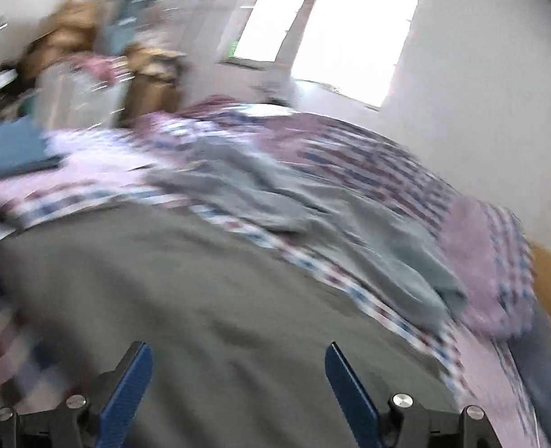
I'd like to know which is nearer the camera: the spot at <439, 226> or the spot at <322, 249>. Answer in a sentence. The spot at <439, 226> and the spot at <322, 249> differ in depth, and the closer of them is the spot at <322, 249>.
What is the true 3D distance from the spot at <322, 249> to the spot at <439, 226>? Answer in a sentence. distance from the spot at <322, 249> to the spot at <439, 226> is roughly 60.0 cm
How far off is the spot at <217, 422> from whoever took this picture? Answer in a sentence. From the look of it, the spot at <217, 422> is 13.4 cm from the camera.
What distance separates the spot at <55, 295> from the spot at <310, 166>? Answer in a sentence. From the spot at <55, 295> to the spot at <310, 166> it is 81.1 cm.
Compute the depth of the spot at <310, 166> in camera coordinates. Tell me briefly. The spot at <310, 166> sits 88.0 cm from the camera.
